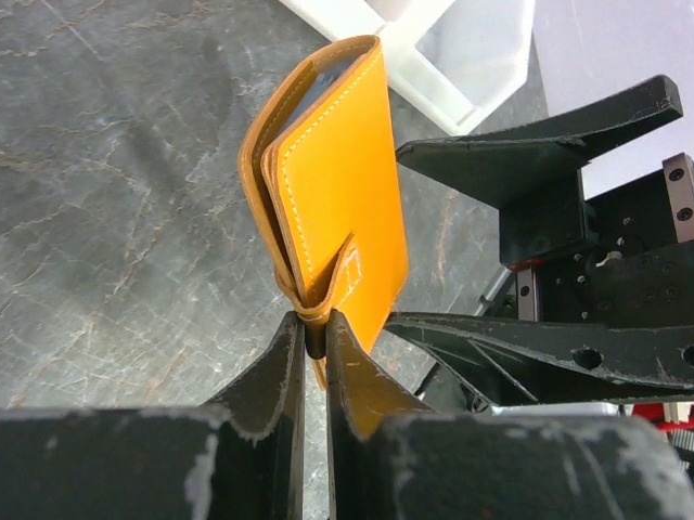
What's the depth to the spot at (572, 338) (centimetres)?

Approximately 18.3 cm.

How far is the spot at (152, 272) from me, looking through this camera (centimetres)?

Close to 22.7 cm.

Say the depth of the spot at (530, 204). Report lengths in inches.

10.3 in from the camera.

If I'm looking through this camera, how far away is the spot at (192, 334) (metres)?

The depth is 0.244 m.

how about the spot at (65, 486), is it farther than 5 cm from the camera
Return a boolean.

false

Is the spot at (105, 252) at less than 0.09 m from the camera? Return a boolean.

false

